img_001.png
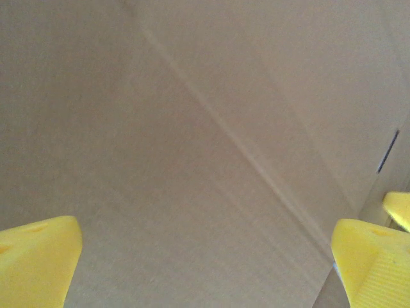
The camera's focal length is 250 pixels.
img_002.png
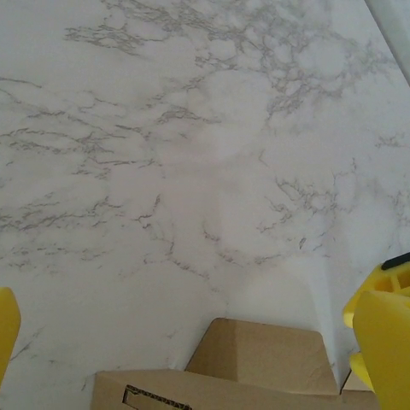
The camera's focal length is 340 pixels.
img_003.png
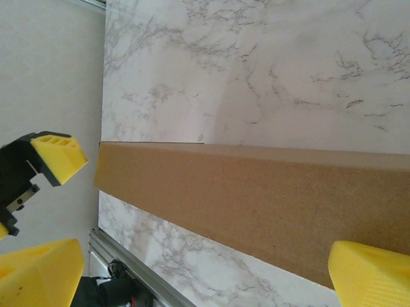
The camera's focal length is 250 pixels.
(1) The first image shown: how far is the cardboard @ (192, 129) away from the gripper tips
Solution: 5.8 cm
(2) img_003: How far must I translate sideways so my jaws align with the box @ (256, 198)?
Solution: 2.4 cm to the right
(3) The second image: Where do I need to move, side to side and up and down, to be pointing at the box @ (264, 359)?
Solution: 5.8 cm to the right, 14.8 cm down
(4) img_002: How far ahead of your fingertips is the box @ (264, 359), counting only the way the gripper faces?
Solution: 9.0 cm
